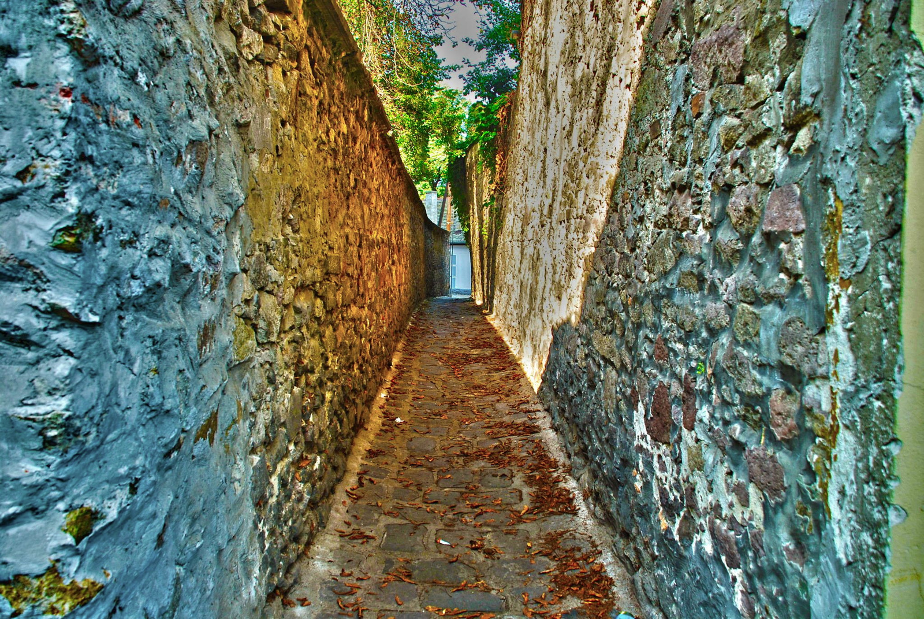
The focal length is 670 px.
Prompt: Determine whether the large embedded stone at pixel column 718, row 56 is narrower than 0.1 m. Yes or no?
Response: no

